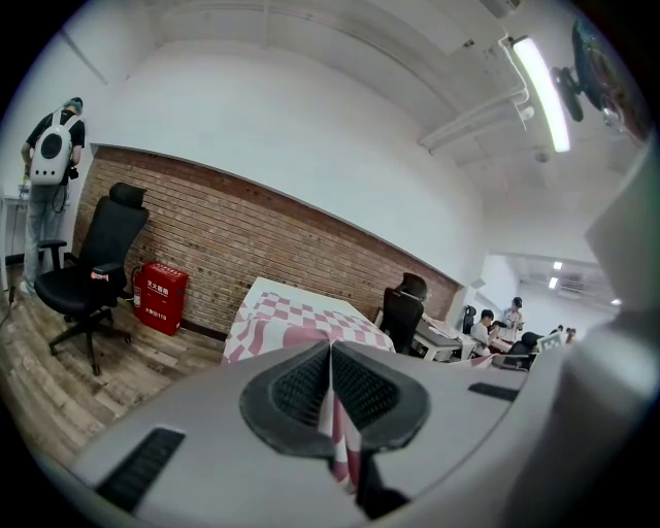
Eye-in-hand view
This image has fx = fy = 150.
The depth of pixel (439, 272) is 1.88 metres.
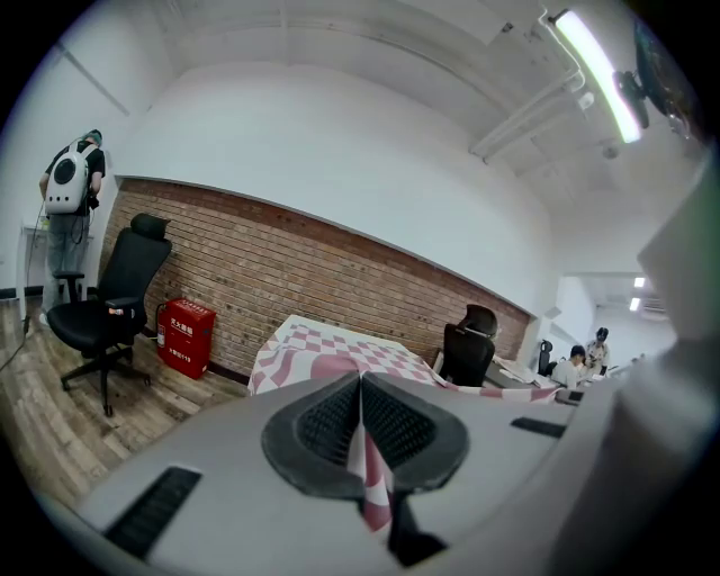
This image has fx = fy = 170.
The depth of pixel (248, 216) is 1.12 metres.
